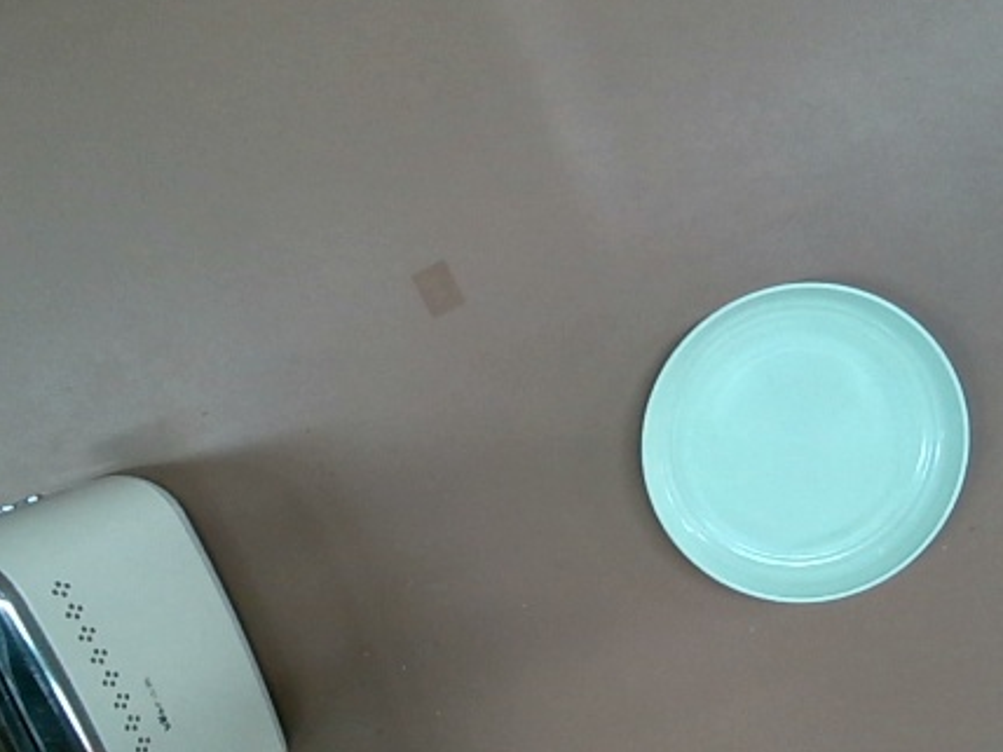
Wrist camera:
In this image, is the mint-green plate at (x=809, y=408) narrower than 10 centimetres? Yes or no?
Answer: No
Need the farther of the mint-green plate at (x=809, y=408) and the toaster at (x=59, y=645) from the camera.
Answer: The mint-green plate
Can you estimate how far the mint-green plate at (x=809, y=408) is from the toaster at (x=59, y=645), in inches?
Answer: 17.0 inches
